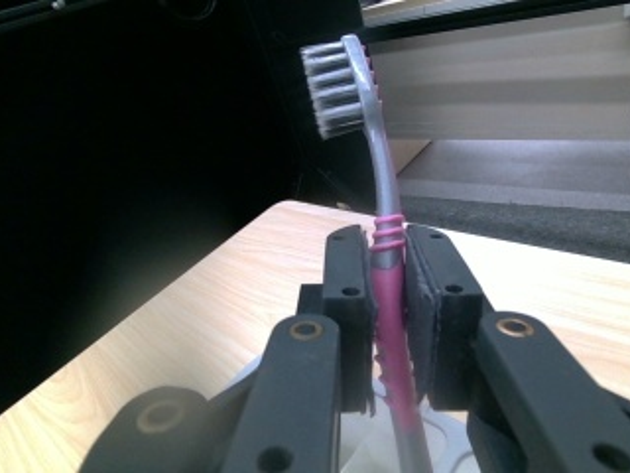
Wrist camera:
Q: Report the depth value at the pink-and-grey toothbrush near (382, 227). Tell me briefly.
A: About 98 mm.
Q: Report the depth value at the surface at (613, 349). Tell me briefly.
A: About 277 mm.
Q: Report the depth value at the surface at (493, 93). Tell me briefly.
A: About 1312 mm.
Q: Report the depth value at the surface at (337, 127). Tell me briefly.
A: About 111 mm.
